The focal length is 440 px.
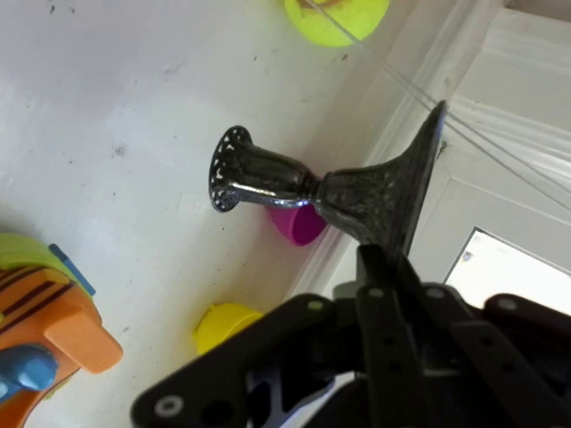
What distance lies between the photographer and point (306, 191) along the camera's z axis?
19.5 cm

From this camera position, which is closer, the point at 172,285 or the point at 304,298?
the point at 304,298

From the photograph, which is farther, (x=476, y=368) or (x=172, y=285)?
(x=172, y=285)

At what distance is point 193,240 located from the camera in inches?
12.27

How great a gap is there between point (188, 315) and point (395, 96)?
0.253 meters

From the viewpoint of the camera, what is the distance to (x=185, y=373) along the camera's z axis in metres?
0.095

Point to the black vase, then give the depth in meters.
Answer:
[364,196], 0.168 meters

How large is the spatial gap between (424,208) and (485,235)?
0.193ft

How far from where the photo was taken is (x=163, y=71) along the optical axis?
0.234 metres

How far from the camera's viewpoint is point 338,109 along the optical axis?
0.376 meters

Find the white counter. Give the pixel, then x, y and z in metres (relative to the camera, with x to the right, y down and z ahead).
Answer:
[118, 96], at (-0.082, -0.058, 0.220)

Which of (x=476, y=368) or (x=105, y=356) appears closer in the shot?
(x=476, y=368)

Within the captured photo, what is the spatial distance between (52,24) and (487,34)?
0.324 metres

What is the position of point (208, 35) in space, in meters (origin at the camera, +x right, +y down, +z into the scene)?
(-0.042, -0.099, 0.244)

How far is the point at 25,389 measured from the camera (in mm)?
199

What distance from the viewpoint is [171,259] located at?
0.303 m

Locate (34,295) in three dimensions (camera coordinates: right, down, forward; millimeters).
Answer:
(-101, 33, 180)

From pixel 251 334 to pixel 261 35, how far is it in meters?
0.218

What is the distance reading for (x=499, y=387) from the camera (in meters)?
0.081
